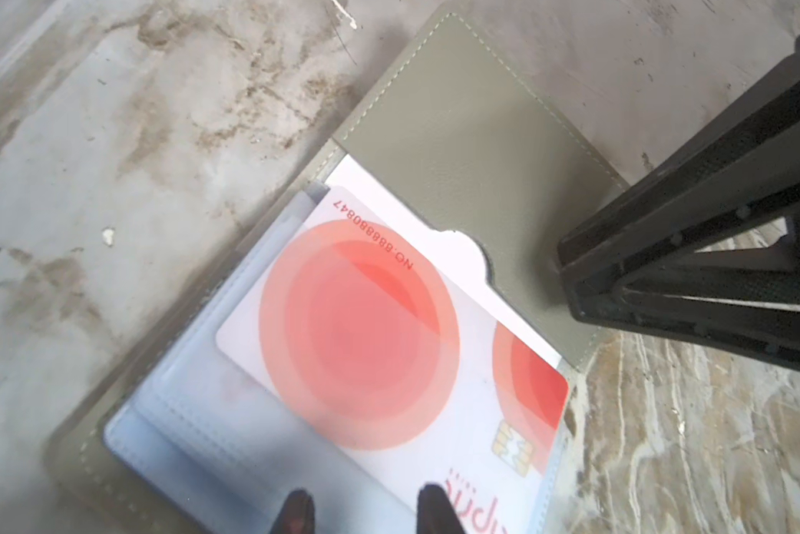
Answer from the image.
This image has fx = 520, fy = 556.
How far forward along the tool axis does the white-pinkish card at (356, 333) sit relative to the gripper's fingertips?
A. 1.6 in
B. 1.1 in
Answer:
A. 1.6 in
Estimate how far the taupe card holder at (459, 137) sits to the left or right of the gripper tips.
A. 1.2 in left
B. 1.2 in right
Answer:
B. 1.2 in right
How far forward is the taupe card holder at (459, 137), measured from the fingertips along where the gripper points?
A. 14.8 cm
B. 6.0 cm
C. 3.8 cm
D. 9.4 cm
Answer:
D. 9.4 cm
